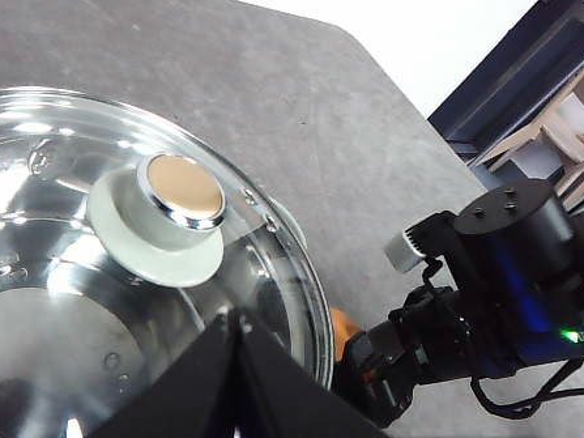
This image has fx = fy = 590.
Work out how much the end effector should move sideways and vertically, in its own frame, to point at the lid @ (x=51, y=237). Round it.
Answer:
4 in to the left and 3 in down
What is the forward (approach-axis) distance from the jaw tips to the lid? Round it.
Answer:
about 9 in
